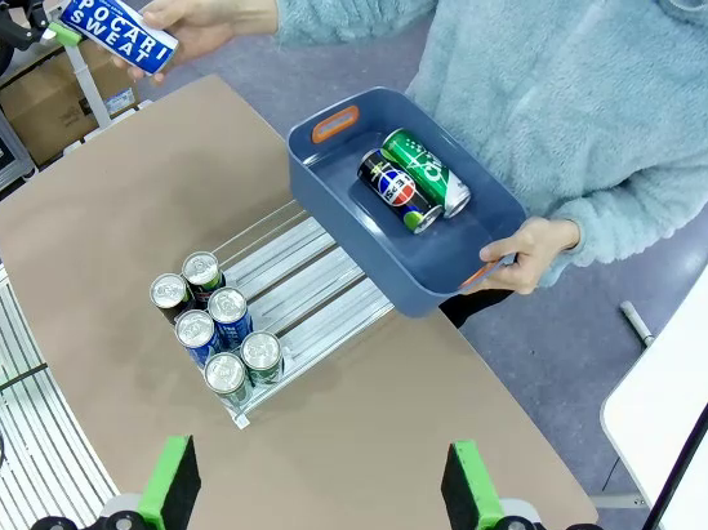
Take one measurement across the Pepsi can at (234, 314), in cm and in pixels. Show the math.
True size ≈ 4.4 cm
Opposite edges: (217, 323), (247, 309)
Apparent size = √((247 − 217)² + (323 − 309)²) = 33 px
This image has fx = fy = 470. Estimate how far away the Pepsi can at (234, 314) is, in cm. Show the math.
Depth = focal length × true size / apparent size = 470 × 4.4 / 33 = 62.7 cm
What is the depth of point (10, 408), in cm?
80.5
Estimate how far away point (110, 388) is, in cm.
70.0
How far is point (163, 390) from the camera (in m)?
0.705
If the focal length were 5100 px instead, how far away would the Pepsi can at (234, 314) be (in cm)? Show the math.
Depth = focal length × true size / apparent size = 5100 × 4.4 / 33 = 680.0 cm
